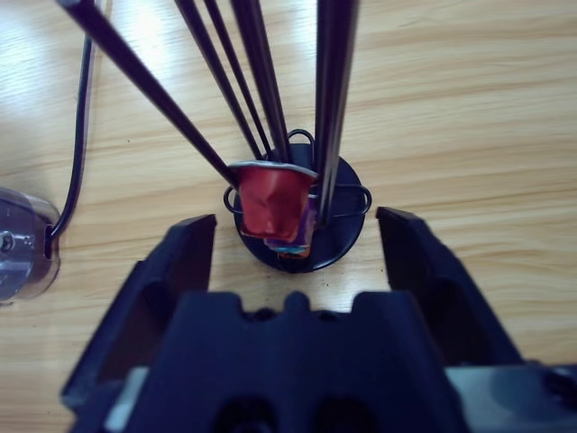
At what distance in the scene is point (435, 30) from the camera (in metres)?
0.249

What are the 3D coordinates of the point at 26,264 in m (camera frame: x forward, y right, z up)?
(0.207, -0.214, -0.028)

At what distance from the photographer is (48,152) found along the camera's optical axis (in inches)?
10.00

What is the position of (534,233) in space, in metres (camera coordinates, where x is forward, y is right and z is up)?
(0.215, 0.194, -0.003)

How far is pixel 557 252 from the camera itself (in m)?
0.212

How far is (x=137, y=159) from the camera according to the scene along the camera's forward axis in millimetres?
247

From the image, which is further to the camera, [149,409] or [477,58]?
[477,58]

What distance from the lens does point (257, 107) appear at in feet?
0.814

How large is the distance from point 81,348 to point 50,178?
16.0 cm

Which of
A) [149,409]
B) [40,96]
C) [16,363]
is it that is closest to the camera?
[149,409]

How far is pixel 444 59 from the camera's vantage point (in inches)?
9.60

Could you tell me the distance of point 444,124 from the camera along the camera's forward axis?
23.4 cm

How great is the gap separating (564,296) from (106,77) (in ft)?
1.493

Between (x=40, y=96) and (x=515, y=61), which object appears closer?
(x=515, y=61)

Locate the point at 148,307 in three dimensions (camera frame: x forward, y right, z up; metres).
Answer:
(0.077, -0.042, -0.022)

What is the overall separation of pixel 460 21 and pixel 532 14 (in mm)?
75

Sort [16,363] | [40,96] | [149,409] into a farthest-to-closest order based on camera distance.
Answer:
[40,96] > [16,363] > [149,409]

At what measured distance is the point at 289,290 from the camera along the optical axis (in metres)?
0.220

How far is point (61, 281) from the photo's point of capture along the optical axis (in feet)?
0.764

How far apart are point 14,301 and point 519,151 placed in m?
0.464

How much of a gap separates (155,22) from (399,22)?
0.802 ft

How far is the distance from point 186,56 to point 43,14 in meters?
0.198
